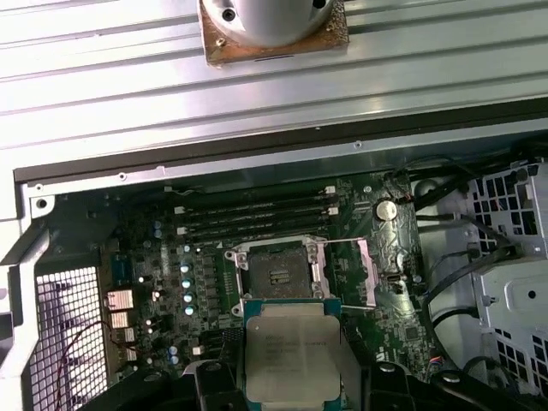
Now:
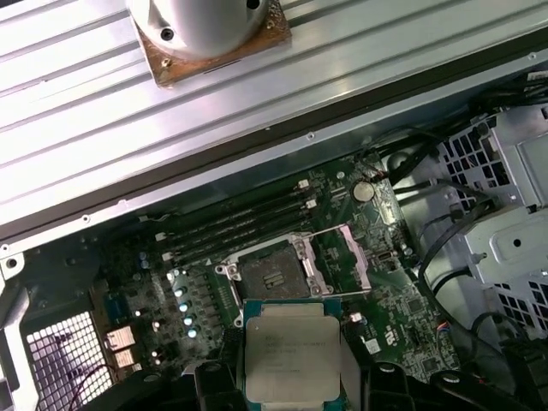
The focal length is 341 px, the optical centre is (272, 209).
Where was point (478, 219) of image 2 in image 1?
[497, 262]
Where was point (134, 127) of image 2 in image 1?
[175, 98]
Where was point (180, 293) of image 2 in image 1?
[186, 269]
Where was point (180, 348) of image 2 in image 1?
[173, 323]
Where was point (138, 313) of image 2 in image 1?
[141, 280]
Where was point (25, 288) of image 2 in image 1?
[47, 231]
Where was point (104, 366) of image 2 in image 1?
[99, 323]
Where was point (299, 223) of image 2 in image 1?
[316, 227]
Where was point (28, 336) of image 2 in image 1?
[38, 278]
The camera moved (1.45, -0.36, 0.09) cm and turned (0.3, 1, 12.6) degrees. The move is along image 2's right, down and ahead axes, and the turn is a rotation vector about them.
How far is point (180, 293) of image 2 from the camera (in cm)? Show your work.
Match in image 1: (186, 269)
Lens distortion: small
Corrected for the turn = (186, 269) rotated by (-0.3, -1, -12.6) degrees = (195, 289)
Shift in x = 195 - 180 = 15 px
Pixels from centre = 195 - 272 = -77 px
Depth = (focal length * move right - pixels from centre * move ahead) / shift = (341 * 1.45 - (-77) * 0.09) / 15 = (494.45 - (-6.93)) / 15 = 501.38 / 15 = 33.4 cm
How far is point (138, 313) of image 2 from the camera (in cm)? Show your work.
Match in image 1: (141, 280)
Lens distortion: small
Corrected for the turn = (141, 280) rotated by (-0.3, -1, -12.6) degrees = (153, 310)
Shift in x = 153 - 138 = 15 px
Pixels from centre = 153 - 272 = -119 px
Depth = (focal length * move right - pixels from centre * move ahead) / shift = (341 * 1.45 - (-119) * 0.09) / 15 = (494.45 - (-10.71)) / 15 = 505.16 / 15 = 33.7 cm
